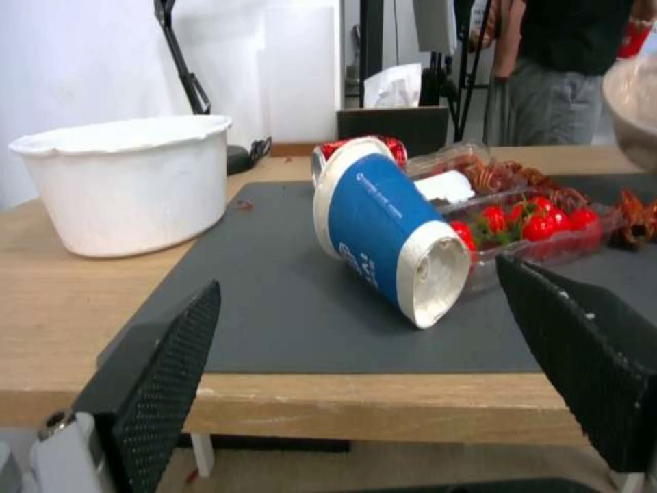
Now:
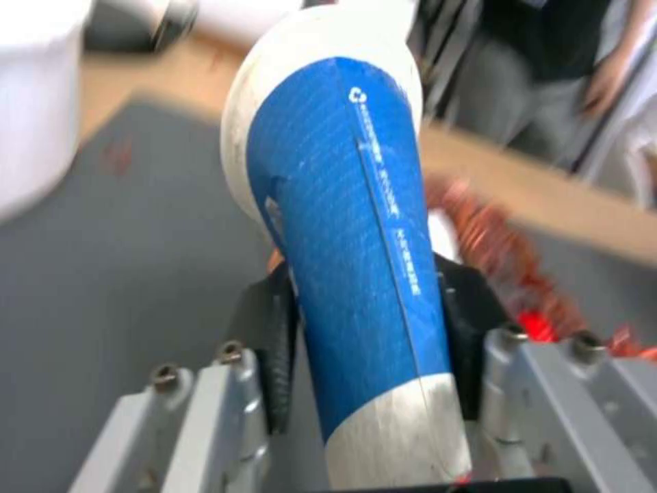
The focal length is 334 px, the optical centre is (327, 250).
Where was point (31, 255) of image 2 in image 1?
[219, 240]
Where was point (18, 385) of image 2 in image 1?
[231, 271]
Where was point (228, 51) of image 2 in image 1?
[294, 155]
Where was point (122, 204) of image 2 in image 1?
[255, 219]
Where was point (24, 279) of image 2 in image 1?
[219, 246]
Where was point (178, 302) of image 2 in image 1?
[296, 243]
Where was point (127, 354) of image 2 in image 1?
[276, 260]
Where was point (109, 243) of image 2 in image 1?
[254, 231]
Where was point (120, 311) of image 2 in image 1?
[267, 249]
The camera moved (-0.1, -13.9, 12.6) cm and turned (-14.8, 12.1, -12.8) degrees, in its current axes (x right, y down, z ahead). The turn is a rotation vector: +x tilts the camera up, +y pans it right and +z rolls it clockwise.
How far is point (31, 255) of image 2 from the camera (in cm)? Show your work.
Same point in image 1: (219, 240)
Lens distortion: small
Without the rotation = (219, 240) rotated by (14.8, -12.1, 12.8) degrees = (142, 109)
Disparity in y = 109 − 255 = -146 px
Pixels from centre = 109 − 250 = -141 px
Depth = (focal length × move down − pixels from centre × move ahead) ÷ disparity = (334 × (-13.9) − (-141) × 12.6) ÷ (-146) = (-4642.6 − (-1776.6)) ÷ (-146) = -2866 ÷ (-146) = 19.6 cm
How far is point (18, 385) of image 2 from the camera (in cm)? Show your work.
Same point in image 1: (231, 271)
Lens distortion: small, but non-square pixels can throw off triangulation
Depth by eye ≈ 15.8 cm
